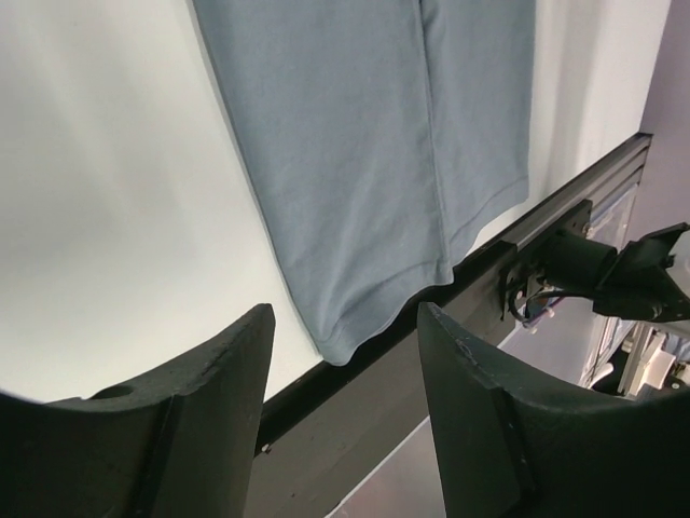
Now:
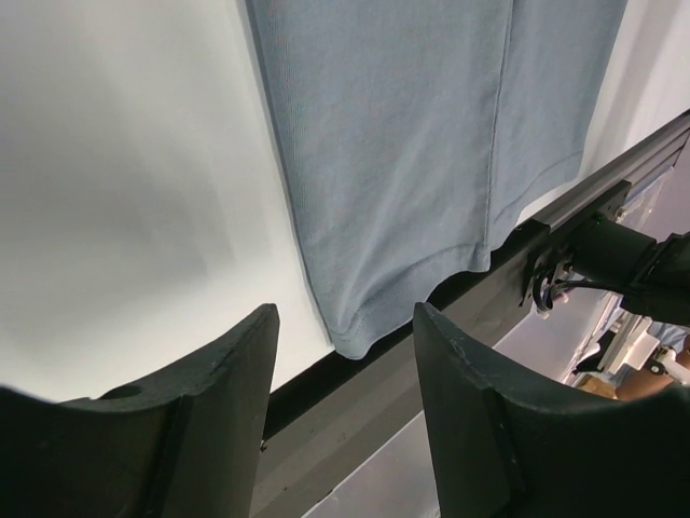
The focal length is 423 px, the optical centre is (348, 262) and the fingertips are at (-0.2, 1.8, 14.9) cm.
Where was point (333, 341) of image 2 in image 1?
[320, 350]
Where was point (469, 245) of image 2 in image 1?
[432, 262]
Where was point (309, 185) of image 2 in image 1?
[281, 216]
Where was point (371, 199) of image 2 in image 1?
[334, 227]
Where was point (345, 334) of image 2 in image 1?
[327, 341]
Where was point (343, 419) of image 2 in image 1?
[340, 427]
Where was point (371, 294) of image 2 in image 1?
[348, 306]
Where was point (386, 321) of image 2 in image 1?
[362, 330]
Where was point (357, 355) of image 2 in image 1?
[341, 361]
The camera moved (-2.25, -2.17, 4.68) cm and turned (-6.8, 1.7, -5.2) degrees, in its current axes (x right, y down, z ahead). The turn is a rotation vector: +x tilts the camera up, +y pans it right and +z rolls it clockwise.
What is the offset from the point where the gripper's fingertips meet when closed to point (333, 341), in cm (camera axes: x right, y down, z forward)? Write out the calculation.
Match in image 1: (320, 350)
Lens distortion: small
With the camera's turn undone = (320, 350) rotated by (6.8, -1.7, 5.2) degrees = (302, 295)
Parallax in y = 295 - 341 = -46 px
Pixels from centre = 295 - 262 = 33 px
Depth = (focal length * move down - pixels from centre * move ahead) / parallax = (423 * (-2.17) - 33 * 4.68) / (-46) = (-917.91 - 154.44) / (-46) = -1072.35 / (-46) = 23.3 cm
Right of the camera = (x - centre x) * depth / focal length = (333 - 348) * 23.3 / 423 = -0.8 cm
Down from the camera = (y - centre y) * depth / focal length = (341 - 262) * 23.3 / 423 = 4.4 cm
From the fingertips = (right, down, depth) - fingertips = (-0.8, 4.4, 23.3) - (-0.2, 1.8, 14.9) = (-0.6, 2.6, 8.4) cm
Between the fingers? no
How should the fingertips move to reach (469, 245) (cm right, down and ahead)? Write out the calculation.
Match in image 1: (432, 262)
Lens distortion: small
With the camera's turn undone = (432, 262) rotated by (6.8, -1.7, 5.2) degrees = (421, 219)
Parallax in x = 421 - 469 = -48 px
Pixels from centre = 421 - 348 = 73 px
Depth = (focal length * move right - pixels from centre * move ahead) / parallax = (423 * (-2.25) - 73 * 4.68) / (-48) = (-951.75 - 341.64) / (-48) = -1293.39 / (-48) = 26.9 cm
Right of the camera = (x - centre x) * depth / focal length = (469 - 348) * 26.9 / 423 = 7.7 cm
Down from the camera = (y - centre y) * depth / focal length = (245 - 262) * 26.9 / 423 = -1.1 cm
From the fingertips = (right, down, depth) - fingertips = (7.7, -1.1, 26.9) - (-0.2, 1.8, 14.9) = (7.9, -2.9, 12.0) cm
Between the fingers? no
